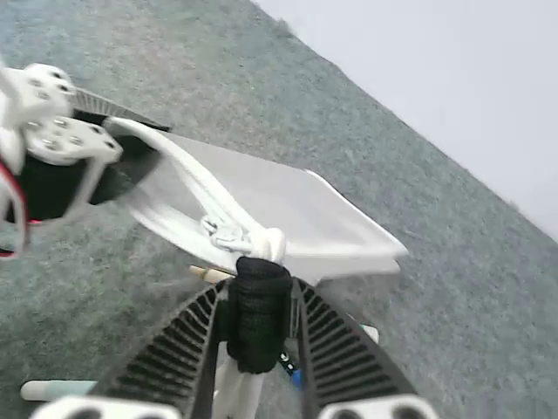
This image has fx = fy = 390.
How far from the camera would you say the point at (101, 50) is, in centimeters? Roughly 51.2 cm.
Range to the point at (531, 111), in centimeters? I'd say 53.3 cm.
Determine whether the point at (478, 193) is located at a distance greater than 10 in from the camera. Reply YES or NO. YES
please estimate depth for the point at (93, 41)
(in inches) Estimated at 20.4 in.
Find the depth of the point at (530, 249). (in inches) 21.1 in, roughly.
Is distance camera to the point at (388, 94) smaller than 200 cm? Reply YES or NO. YES
